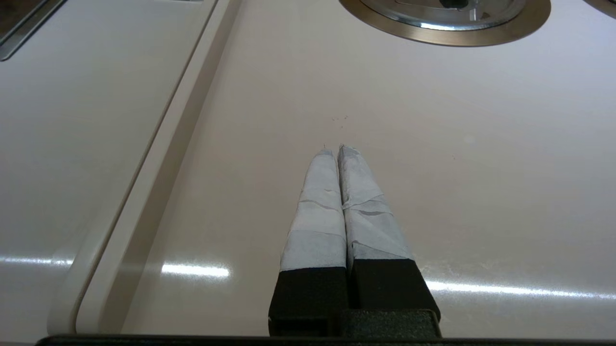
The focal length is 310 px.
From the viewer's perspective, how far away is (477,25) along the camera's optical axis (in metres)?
0.406

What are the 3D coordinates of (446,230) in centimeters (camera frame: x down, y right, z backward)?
(4.2, 10.8, -24.3)

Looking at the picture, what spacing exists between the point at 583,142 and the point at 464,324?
0.737 feet

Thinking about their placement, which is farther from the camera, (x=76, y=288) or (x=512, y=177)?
(x=512, y=177)

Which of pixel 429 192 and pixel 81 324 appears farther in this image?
pixel 429 192

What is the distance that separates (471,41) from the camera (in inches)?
15.56

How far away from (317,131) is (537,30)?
0.348 meters

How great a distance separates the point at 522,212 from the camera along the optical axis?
0.252 metres

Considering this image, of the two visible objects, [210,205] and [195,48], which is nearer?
[210,205]

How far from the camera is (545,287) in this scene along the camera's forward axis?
217 mm

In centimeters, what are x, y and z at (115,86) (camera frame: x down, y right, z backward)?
(-10.2, -21.7, -34.7)

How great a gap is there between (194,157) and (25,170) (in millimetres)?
151

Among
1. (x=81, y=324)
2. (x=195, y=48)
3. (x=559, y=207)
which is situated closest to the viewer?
(x=81, y=324)

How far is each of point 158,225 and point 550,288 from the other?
29.3cm

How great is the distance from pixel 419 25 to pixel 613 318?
36.6 cm

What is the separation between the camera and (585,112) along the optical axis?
0.318m

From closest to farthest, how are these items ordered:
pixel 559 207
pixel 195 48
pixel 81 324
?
pixel 81 324 → pixel 559 207 → pixel 195 48

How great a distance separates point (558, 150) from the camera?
0.289 m

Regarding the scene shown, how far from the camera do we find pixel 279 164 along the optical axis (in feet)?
0.923

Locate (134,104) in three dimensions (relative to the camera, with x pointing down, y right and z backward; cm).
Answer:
(-7.7, -18.4, -32.9)

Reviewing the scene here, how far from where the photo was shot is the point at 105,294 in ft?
0.629

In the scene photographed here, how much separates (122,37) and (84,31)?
60 mm

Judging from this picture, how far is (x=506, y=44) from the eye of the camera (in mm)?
392
